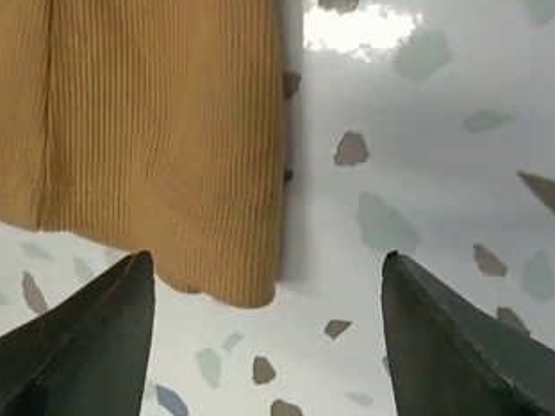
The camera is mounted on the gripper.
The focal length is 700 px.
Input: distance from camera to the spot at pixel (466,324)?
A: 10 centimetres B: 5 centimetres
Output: A
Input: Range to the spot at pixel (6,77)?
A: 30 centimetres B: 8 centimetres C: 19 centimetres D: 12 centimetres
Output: C
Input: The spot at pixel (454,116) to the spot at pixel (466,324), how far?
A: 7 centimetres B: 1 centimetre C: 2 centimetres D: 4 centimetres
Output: A
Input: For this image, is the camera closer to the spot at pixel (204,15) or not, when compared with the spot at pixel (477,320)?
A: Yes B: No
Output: B
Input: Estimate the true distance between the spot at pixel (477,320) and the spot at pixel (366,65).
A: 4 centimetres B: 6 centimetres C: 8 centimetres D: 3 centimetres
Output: C
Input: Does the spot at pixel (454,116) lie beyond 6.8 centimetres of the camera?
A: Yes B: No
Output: A
